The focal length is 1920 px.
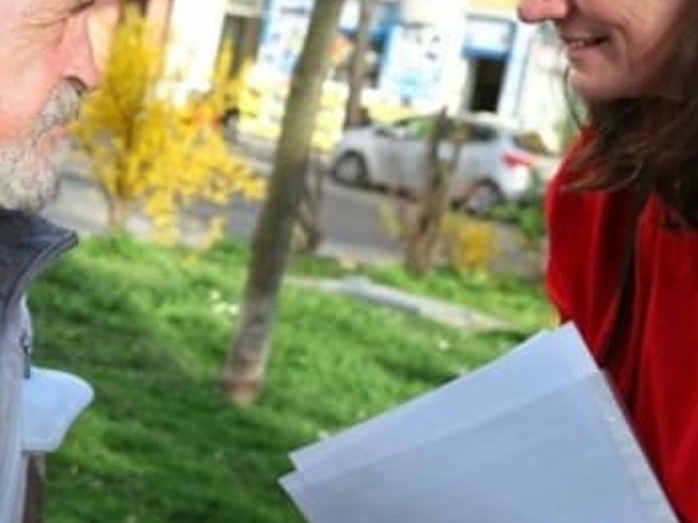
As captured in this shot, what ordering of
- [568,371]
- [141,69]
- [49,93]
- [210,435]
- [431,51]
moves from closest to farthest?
1. [568,371]
2. [49,93]
3. [210,435]
4. [141,69]
5. [431,51]

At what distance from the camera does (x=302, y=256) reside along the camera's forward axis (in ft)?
49.3

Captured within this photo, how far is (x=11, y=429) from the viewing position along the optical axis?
7.66 ft

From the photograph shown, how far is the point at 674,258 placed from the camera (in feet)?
6.91

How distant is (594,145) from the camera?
88.2 inches

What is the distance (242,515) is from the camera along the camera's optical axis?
6032mm

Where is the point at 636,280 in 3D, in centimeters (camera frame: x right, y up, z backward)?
(33, -2, -222)

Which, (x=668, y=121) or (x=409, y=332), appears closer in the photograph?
(x=668, y=121)

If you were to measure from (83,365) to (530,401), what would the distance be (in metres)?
6.44

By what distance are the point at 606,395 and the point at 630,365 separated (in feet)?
1.22

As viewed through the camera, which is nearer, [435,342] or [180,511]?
[180,511]

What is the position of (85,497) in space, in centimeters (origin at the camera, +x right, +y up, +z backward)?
(-81, -72, -596)

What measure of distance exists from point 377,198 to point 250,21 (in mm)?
10439

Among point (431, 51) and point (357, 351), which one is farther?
point (431, 51)

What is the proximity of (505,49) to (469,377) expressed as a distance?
31.1 meters

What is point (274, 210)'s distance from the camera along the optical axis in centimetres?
765

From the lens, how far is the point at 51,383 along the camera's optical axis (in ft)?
8.67

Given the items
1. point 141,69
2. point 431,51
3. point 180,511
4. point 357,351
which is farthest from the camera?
point 431,51

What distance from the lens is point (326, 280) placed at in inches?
533

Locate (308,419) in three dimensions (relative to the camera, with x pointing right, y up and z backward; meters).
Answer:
(-0.16, -0.63, -7.75)

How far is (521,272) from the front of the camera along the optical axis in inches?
654

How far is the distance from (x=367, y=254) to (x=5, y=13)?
51.0ft

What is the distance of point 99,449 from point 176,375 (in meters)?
1.58
